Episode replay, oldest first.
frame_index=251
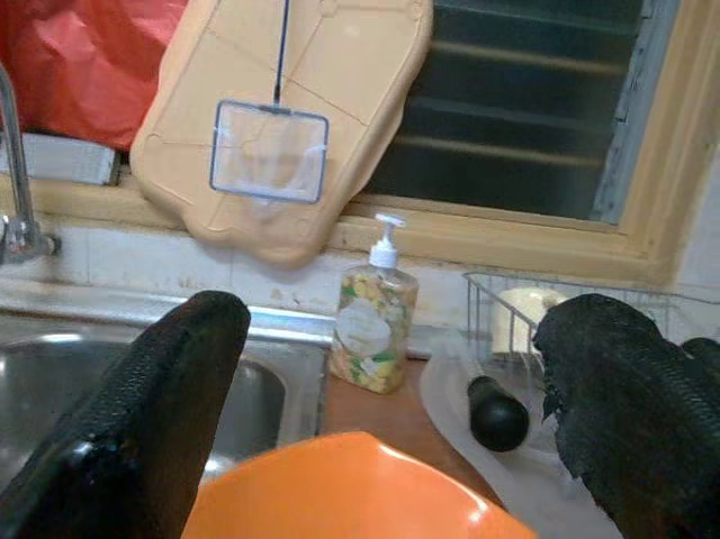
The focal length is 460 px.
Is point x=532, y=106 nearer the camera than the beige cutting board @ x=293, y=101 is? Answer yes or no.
No.

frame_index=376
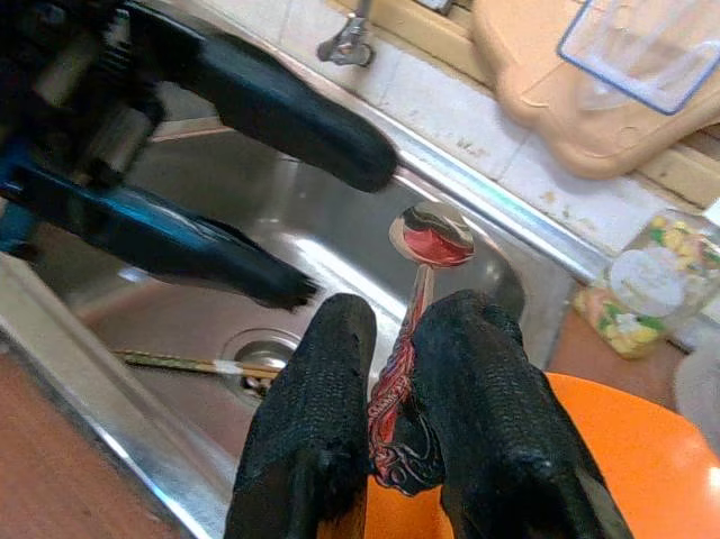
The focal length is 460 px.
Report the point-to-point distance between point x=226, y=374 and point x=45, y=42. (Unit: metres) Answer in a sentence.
The Euclidean distance from point x=226, y=374 to point x=45, y=42 measures 0.368 m.

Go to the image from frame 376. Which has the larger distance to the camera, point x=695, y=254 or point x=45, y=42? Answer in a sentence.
Between point x=695, y=254 and point x=45, y=42, the greater distance from the camera belongs to point x=695, y=254.

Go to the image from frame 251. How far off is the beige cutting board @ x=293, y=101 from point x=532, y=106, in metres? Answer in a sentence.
Point x=532, y=106 and the beige cutting board @ x=293, y=101 sit about 0.331 m from each other.

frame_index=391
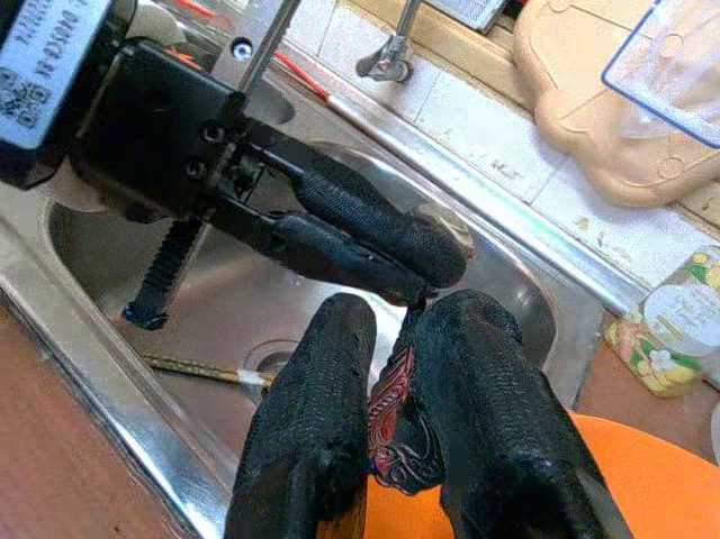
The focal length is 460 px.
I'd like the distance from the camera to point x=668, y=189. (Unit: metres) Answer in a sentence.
The distance from the camera to point x=668, y=189 comes out to 0.450 m.

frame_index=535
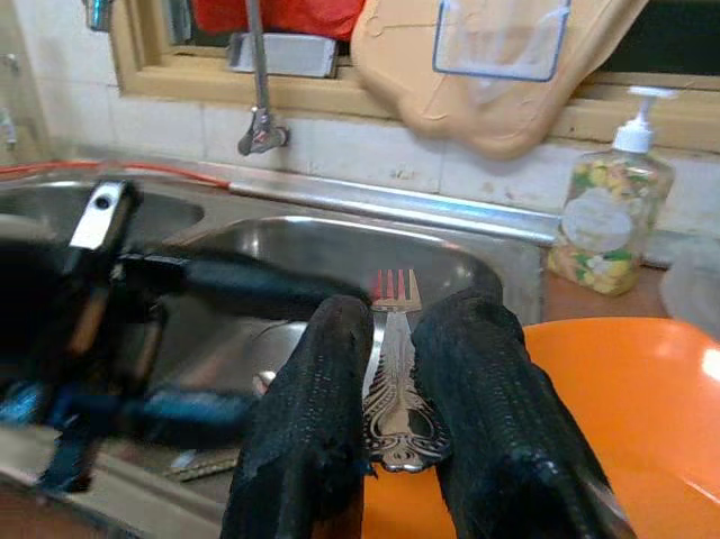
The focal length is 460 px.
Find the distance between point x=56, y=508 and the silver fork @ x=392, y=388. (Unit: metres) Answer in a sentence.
The silver fork @ x=392, y=388 lies at a distance from point x=56, y=508 of about 0.211 m.

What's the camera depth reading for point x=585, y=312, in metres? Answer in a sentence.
The photo places point x=585, y=312 at a depth of 0.398 m.

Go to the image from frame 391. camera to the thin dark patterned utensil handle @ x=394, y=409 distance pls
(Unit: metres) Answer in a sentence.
The depth at the thin dark patterned utensil handle @ x=394, y=409 is 0.097 m.

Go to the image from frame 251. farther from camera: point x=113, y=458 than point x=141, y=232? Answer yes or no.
No.

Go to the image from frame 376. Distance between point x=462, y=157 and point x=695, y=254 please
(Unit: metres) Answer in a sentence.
distance from point x=462, y=157 to point x=695, y=254 is roughly 0.279 m

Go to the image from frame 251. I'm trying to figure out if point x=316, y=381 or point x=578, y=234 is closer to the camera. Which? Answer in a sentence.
Of point x=316, y=381 and point x=578, y=234, the one in front from the camera's view is point x=316, y=381.

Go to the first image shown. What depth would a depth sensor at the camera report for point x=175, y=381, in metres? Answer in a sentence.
From where the picture was taken, point x=175, y=381 is about 0.068 m away.

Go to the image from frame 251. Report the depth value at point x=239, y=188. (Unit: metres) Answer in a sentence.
Point x=239, y=188 has a depth from the camera of 0.513 m.

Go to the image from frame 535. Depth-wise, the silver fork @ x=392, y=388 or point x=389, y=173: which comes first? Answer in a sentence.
Out of the silver fork @ x=392, y=388 and point x=389, y=173, closest to the camera is the silver fork @ x=392, y=388.

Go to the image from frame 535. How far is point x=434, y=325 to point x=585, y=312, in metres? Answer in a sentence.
Point x=434, y=325 and point x=585, y=312 sit about 0.365 m from each other.

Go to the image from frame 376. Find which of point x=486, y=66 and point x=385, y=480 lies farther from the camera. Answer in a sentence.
Between point x=486, y=66 and point x=385, y=480, the object deeper in the scene is point x=486, y=66.

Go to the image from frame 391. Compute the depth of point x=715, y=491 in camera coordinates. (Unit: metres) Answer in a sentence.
Along the camera's viewing axis, point x=715, y=491 is 0.220 m out.

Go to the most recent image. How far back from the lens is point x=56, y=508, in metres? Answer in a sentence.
Along the camera's viewing axis, point x=56, y=508 is 0.212 m out.

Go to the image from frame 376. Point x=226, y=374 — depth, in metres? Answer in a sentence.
From the lens, point x=226, y=374 is about 0.431 m away.

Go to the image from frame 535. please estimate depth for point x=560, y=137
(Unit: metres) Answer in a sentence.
Point x=560, y=137 has a depth from the camera of 0.519 m.

